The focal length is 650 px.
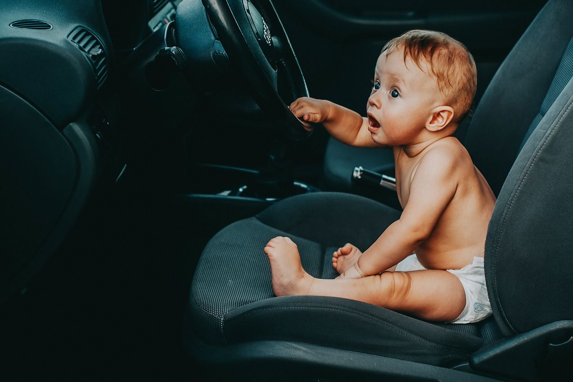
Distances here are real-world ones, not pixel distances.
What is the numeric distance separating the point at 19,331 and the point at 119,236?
416 mm

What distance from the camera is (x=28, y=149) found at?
4.12ft

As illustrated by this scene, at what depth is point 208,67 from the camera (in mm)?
1450

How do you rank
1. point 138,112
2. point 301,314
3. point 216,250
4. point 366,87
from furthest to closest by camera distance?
1. point 366,87
2. point 138,112
3. point 216,250
4. point 301,314

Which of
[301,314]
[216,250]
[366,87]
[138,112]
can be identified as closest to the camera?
[301,314]

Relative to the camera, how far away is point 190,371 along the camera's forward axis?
1.40 meters

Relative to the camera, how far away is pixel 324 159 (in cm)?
204

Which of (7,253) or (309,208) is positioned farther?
(309,208)

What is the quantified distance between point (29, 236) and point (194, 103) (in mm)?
645

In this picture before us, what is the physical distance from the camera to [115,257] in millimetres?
1928

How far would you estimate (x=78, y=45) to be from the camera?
131 centimetres

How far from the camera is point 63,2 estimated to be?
1.39 m

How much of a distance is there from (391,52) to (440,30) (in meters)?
1.25

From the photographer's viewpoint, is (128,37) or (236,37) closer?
(236,37)

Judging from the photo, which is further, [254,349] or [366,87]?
[366,87]

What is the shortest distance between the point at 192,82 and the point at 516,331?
85 centimetres

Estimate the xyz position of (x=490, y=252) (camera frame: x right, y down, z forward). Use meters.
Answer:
(0.34, 0.10, 1.11)

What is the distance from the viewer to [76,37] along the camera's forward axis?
1320 millimetres

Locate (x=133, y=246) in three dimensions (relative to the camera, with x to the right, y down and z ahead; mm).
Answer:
(-475, 174, 2002)

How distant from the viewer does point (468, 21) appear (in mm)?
2422

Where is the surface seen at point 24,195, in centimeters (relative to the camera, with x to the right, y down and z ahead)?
(-53, 1, 128)

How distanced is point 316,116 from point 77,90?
522mm

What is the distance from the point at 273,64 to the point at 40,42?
0.50m
